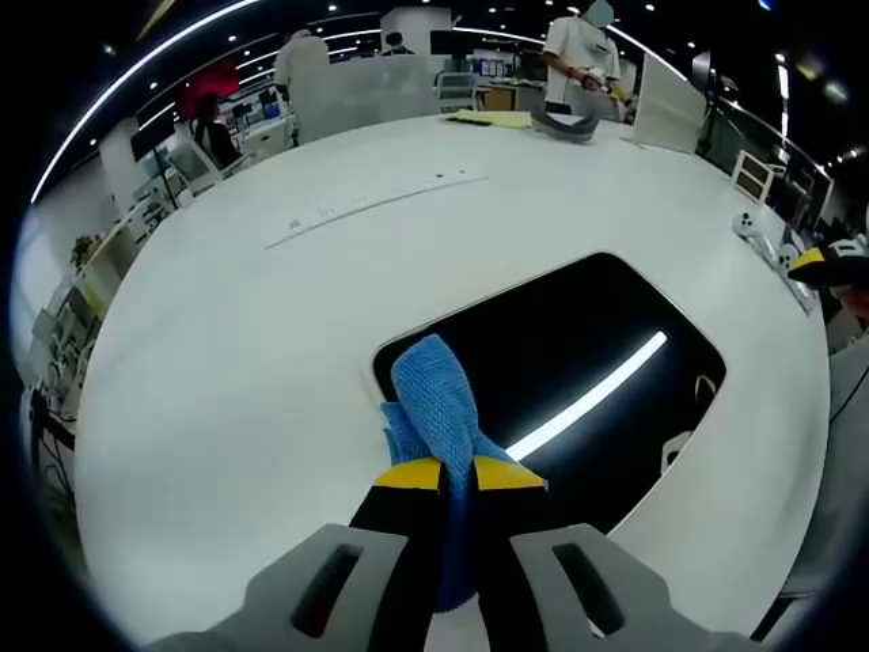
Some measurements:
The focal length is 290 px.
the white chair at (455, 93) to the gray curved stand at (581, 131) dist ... 2.386 metres
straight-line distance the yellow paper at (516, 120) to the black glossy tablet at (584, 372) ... 0.814 metres
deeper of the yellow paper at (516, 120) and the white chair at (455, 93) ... the white chair
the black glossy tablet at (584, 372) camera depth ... 0.155 metres
